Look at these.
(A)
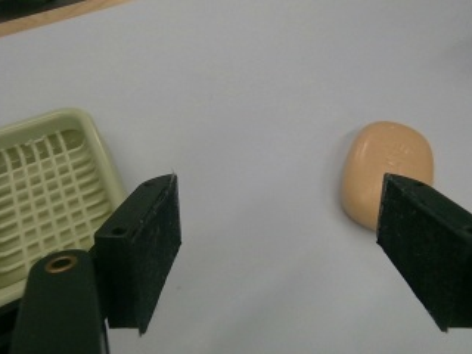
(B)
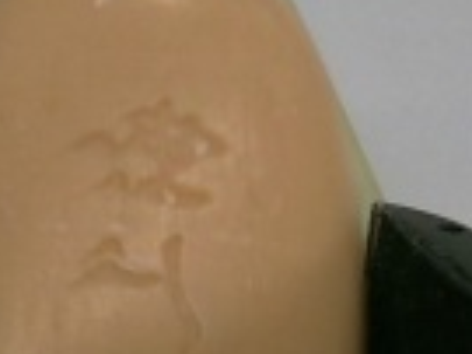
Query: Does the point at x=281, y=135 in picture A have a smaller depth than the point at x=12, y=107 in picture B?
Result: no
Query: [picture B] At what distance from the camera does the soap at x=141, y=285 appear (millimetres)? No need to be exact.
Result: 76 millimetres
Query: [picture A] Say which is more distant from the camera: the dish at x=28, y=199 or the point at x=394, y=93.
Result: the point at x=394, y=93
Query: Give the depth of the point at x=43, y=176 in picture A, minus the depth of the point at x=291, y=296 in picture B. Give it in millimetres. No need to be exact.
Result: 128 millimetres
